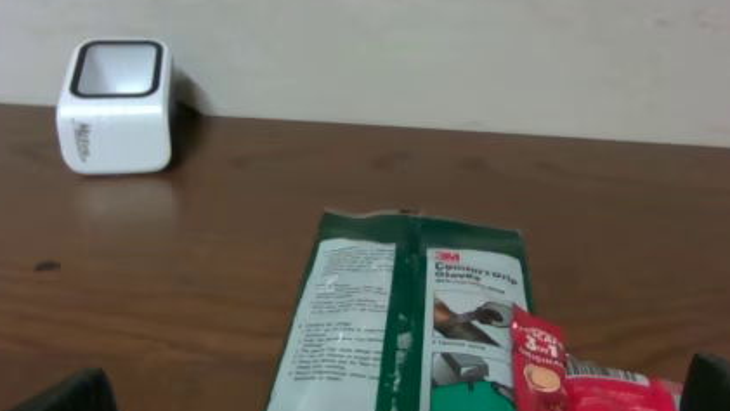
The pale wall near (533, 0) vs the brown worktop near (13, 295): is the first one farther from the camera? yes
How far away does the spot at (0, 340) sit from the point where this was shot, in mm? 332
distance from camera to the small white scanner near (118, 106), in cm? 46.8
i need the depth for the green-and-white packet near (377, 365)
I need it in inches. 10.7
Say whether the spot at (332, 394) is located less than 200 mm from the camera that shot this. no
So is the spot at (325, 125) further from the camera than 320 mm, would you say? yes
